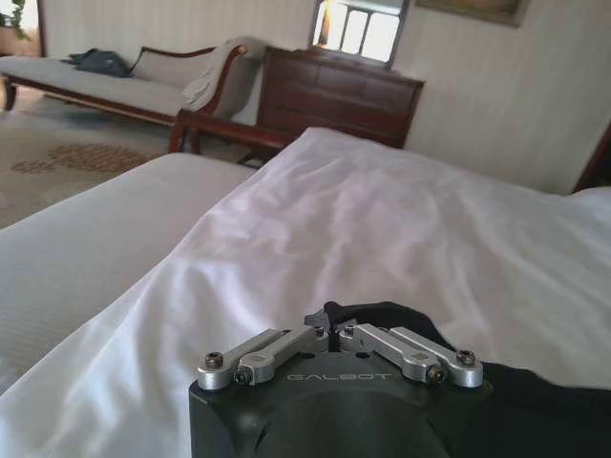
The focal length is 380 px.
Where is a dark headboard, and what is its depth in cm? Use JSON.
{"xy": [310, 90], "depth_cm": 268.3}
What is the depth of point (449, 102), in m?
2.998
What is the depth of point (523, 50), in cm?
278.9
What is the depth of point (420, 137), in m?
3.129
